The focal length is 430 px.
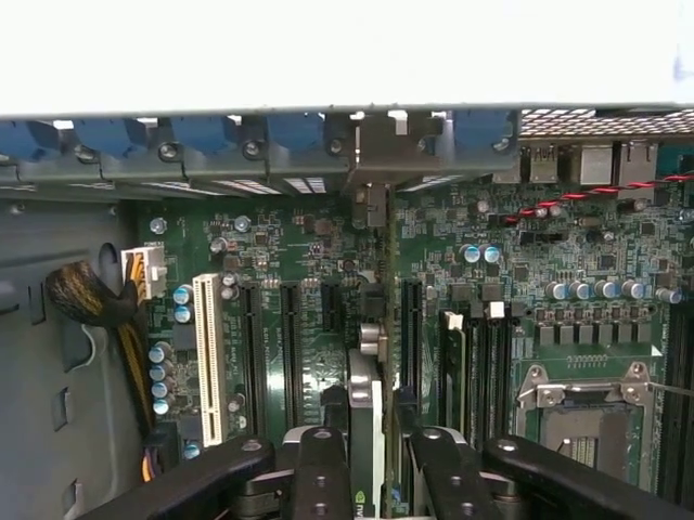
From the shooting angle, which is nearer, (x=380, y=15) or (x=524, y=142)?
(x=380, y=15)

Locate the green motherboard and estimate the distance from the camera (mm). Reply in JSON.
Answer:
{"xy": [305, 261], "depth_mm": 217}

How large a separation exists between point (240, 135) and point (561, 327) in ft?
0.62

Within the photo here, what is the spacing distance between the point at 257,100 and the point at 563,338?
8.20 inches

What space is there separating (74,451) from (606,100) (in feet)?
0.68

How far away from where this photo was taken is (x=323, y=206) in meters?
0.21

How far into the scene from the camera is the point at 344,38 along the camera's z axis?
63 millimetres

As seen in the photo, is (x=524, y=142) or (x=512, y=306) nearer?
(x=524, y=142)

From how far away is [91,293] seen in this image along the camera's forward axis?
14.9 cm

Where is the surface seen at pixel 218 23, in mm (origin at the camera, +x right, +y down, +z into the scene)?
(-19, -36, 62)

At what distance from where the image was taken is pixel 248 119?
101 mm

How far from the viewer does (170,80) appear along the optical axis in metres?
0.06

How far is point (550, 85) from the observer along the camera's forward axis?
0.210 feet

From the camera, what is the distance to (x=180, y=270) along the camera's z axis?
0.704 ft

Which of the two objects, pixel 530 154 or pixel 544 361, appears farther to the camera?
pixel 544 361

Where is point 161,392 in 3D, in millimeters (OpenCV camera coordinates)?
(-93, 64, 215)

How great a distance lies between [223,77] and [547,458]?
3.90 inches

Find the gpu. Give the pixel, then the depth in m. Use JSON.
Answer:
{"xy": [367, 434], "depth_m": 0.137}

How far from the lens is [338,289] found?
8.30 inches
